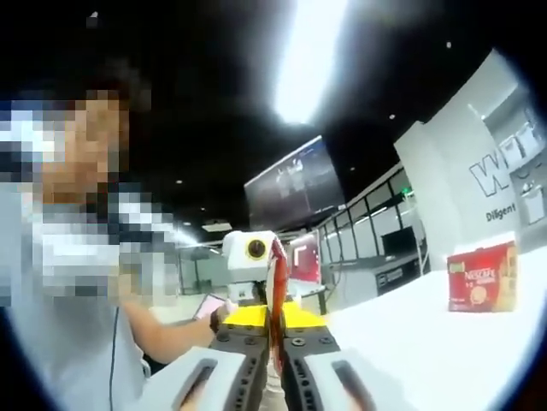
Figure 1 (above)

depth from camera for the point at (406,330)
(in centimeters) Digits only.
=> 32
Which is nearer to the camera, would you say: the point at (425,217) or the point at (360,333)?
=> point at (360,333)
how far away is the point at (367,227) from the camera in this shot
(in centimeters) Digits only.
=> 429
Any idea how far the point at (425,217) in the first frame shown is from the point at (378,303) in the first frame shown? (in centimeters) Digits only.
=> 219
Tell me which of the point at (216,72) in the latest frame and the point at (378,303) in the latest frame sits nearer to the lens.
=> point at (378,303) in the latest frame
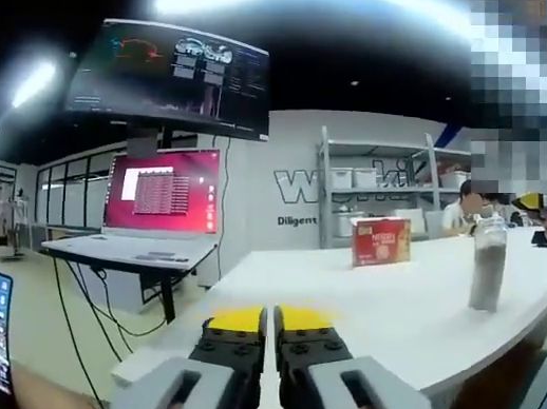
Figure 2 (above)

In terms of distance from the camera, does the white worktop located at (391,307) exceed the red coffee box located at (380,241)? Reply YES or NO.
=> NO
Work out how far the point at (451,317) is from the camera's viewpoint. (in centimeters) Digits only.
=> 25
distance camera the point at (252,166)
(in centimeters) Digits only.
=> 302
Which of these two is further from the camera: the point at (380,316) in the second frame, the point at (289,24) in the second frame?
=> point at (289,24) in the second frame
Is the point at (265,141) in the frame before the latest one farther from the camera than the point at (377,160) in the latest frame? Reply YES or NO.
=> NO
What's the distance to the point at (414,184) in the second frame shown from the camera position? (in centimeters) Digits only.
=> 286
